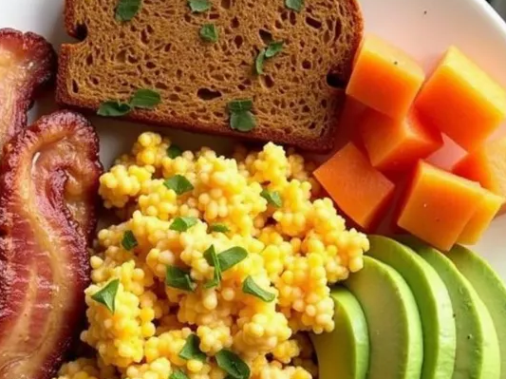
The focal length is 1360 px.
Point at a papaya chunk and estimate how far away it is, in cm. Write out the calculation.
Pixel: (462, 101)
Endpoints: (437, 66), (488, 136)
Apparent size = sqrt((488 - 437)^2 + (136 - 66)^2) = 87 px
Real size ≈ 3.2 cm
Depth = focal length * real size / apparent size = 1360 * 3.2 / 87 = 50.0 cm
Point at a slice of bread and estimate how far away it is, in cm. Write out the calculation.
Pixel: (239, 33)
Endpoints: (65, 8), (350, 59)
Apparent size = sqrt((350 - 65)^2 + (59 - 8)^2) = 290 px
Real size ≈ 11.0 cm
Depth = focal length * real size / apparent size = 1360 * 11.0 / 290 = 51.6 cm
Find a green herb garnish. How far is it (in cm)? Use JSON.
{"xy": [232, 372], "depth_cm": 48.7}
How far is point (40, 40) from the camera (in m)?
0.522
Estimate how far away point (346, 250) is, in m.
0.496
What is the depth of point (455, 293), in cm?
49.3
